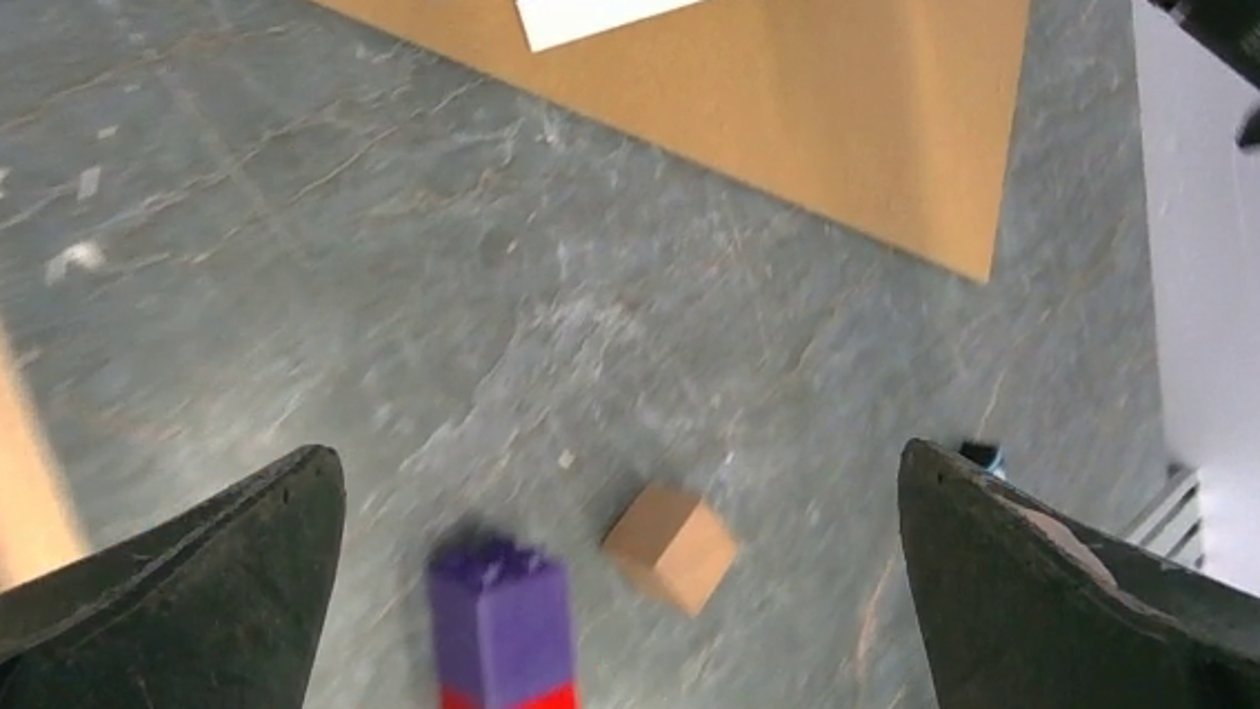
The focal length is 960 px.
The distance of the wooden cube @ [670, 545] from the brown backing board @ [825, 83] is about 20.0 centimeters.
In this photo, of the brown backing board @ [825, 83] and the wooden cube, the one closer to the camera is the wooden cube.
Width-wise, the wooden cube comes in at 4.0 centimeters.
